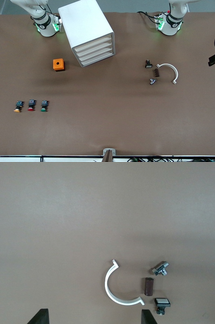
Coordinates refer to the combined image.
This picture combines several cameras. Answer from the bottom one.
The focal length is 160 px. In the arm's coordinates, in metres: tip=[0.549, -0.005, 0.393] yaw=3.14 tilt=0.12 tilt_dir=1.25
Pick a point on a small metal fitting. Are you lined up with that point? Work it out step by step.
Small metal fitting: at (160, 269)
Spot straight below the gripper: (106, 253)
Offset right in the picture ≈ 0.186 m
Offset up in the picture ≈ -0.056 m
Picture right, in the arm's axes = (cos(yaw), sin(yaw)) = (cos(3.14), sin(3.14)) = (-1.000, 0.002)
Picture up, in the arm's axes = (-sin(yaw), cos(yaw)) = (-0.002, -1.000)
Move = offset right × picture right + offset up × picture up = 0.186 × (-1.000, 0.002) + (-0.056) × (-0.002, -1.000) = (-0.186, 0.056) m
New position = tip + move = (0.549, -0.005) + (-0.186, 0.056) = (0.363, 0.051) m
Length of the move = √((-0.186)² + 0.056²) = 0.194 m
Lined up (within 0.02 m)? 0.194 ≥ 0.02, so no
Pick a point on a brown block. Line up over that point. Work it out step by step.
Brown block: at (149, 286)
Spot straight below the gripper: (106, 253)
Offset right in the picture ≈ 0.149 m
Offset up in the picture ≈ -0.117 m
Picture right, in the arm's axes = (cos(yaw), sin(yaw)) = (cos(3.14), sin(3.14)) = (-1.000, 0.002)
Picture up, in the arm's axes = (-sin(yaw), cos(yaw)) = (-0.002, -1.000)
Move = offset right × picture right + offset up × picture up = 0.149 × (-1.000, 0.002) + (-0.117) × (-0.002, -1.000) = (-0.149, 0.117) m
New position = tip + move = (0.549, -0.005) + (-0.149, 0.117) = (0.400, 0.112) m
Length of the move = √((-0.149)² + 0.117²) = 0.189 m
Already lined up (within 0.02 m)? 0.189 ≥ 0.02, so no
